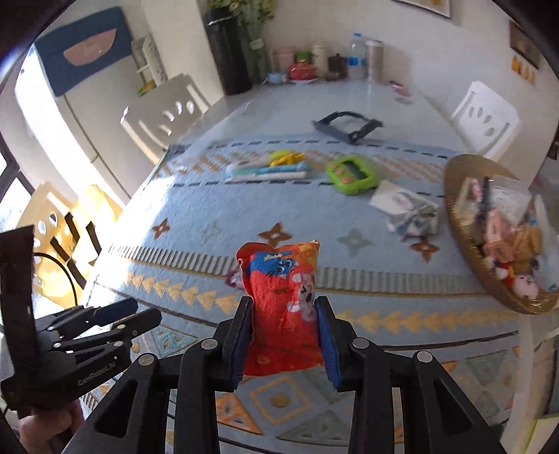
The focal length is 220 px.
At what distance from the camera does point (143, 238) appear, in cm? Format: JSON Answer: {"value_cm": 31.9}
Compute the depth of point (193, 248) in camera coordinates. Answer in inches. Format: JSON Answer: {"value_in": 11.4}
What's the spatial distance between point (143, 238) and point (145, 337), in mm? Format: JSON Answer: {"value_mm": 175}
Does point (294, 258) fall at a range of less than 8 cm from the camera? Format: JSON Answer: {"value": false}
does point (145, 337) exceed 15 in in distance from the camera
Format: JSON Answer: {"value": false}
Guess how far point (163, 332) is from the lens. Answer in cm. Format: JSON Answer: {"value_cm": 22.8}
